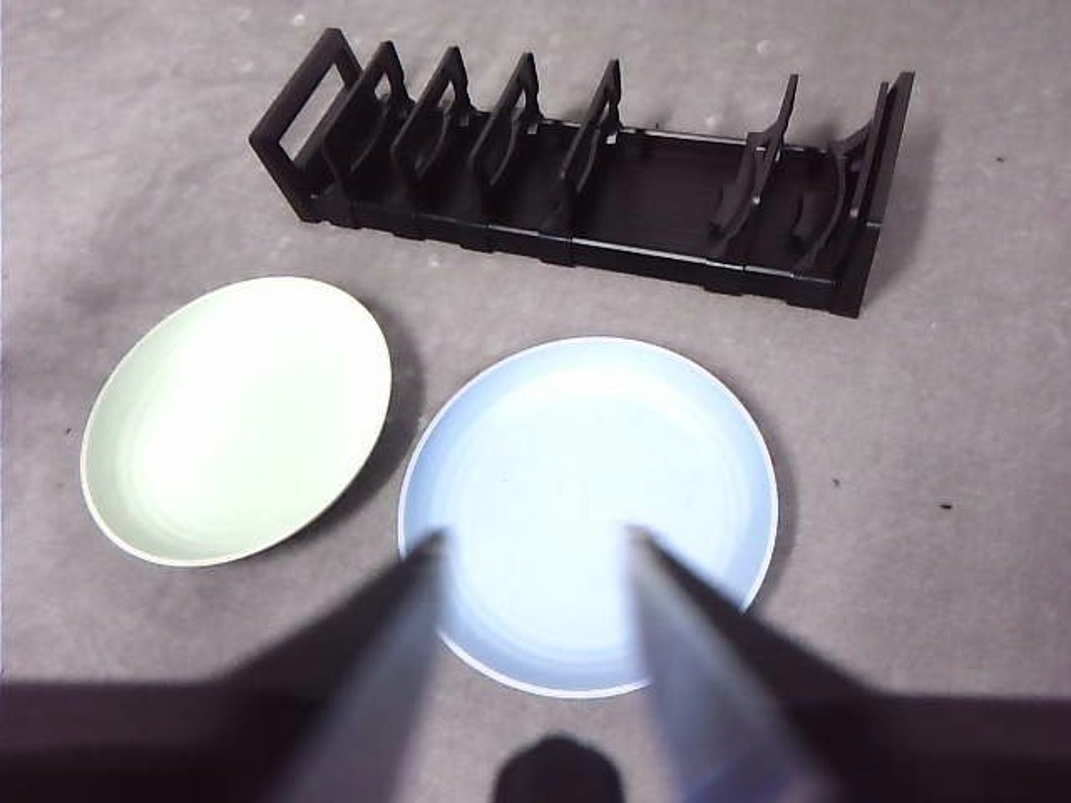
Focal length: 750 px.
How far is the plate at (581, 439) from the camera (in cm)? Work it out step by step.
Real span: about 19.6 cm
Edge pixels: (447, 615), (735, 397)
Span in pixels = sqrt((735 - 447)^2 + (615 - 397)^2) = 361 px
Depth = focal length * real span / span in pixels = 750 * 19.6 / 361 = 40.7 cm
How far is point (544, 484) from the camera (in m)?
0.43
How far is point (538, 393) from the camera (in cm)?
46.0
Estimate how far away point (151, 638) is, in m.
0.43
